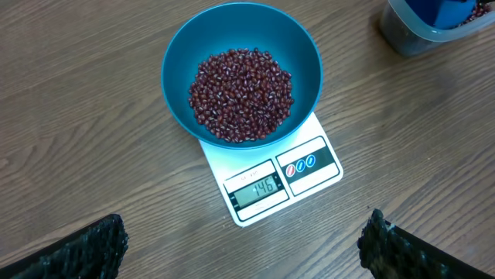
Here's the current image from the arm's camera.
Figure out whether the blue bowl at x=175, y=74 lies left or right of the hand.
A: right
B: left
-> B
Can you tell me the distance from the gripper's fingers to the small white scale at x=313, y=164?
A: 13.6 inches
B: 6.7 inches
C: 9.6 inches
D: 19.4 inches
-> C
How far past the fingertips, in the pointing direction, is the blue bowl at x=175, y=74?
A: 8.7 inches
B: 6.0 inches
-> A
